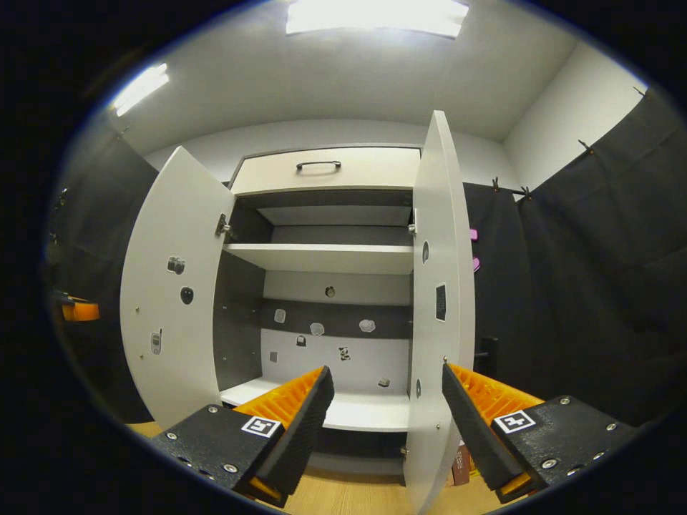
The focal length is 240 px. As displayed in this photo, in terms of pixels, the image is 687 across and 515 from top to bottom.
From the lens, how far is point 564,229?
70.0 cm

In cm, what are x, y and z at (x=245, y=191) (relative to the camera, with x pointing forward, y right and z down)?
(57.9, -27.9, -20.6)

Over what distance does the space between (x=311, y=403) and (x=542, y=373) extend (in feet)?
3.914

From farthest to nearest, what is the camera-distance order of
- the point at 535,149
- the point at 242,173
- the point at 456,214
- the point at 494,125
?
the point at 494,125, the point at 535,149, the point at 242,173, the point at 456,214

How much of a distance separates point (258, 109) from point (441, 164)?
2.854m

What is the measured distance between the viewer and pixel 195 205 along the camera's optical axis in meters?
0.435

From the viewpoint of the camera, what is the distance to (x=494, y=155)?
2.199m

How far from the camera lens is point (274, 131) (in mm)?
2197

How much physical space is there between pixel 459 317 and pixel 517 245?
3.943 ft

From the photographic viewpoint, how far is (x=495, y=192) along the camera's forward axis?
1.170 m

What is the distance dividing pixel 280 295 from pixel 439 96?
2758 millimetres

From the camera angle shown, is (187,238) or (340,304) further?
(340,304)

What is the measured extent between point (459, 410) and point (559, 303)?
1.089 m

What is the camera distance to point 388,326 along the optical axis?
751 mm

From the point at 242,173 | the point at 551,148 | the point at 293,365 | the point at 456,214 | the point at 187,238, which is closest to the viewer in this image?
the point at 456,214

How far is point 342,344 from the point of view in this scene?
747mm

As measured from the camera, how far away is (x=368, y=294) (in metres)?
0.796

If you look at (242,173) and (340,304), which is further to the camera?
(340,304)

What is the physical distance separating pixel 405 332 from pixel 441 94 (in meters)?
2.757

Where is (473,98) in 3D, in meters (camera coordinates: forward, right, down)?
(1.720, 1.366, -2.141)

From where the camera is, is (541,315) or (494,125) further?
(494,125)

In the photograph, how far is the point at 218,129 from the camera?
2.283 meters

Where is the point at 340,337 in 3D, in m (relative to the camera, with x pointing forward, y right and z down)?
(0.756, -0.019, 0.316)
